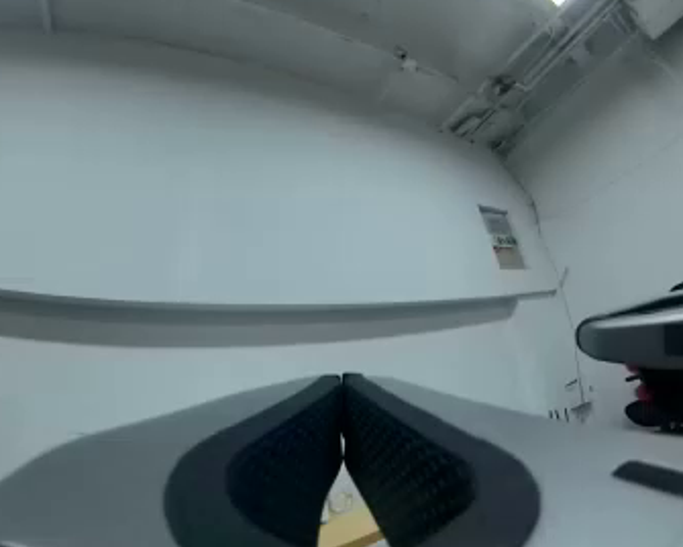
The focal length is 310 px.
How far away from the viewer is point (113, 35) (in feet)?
4.288

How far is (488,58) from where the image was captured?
211.7 centimetres

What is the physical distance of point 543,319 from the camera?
256.0cm

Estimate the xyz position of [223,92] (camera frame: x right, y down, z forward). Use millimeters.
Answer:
(-714, -1070, 1570)

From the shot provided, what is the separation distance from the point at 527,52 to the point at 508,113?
2.238 feet

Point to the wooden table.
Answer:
(355, 533)

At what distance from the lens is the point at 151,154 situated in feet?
4.077

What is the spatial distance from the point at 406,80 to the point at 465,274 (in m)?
1.553

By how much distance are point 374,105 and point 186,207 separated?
69.43 inches

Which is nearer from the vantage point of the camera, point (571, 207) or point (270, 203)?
point (270, 203)

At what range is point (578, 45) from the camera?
1964 mm

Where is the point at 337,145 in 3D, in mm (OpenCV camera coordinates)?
(-23, -820, 1865)

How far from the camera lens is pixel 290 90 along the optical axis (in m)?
1.849

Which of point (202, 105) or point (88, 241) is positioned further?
point (202, 105)

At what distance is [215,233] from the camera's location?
50.49 inches

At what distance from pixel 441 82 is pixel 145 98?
7.153 feet

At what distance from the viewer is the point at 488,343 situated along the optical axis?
2098mm

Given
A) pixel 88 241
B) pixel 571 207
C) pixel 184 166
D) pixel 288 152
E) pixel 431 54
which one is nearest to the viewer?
pixel 88 241
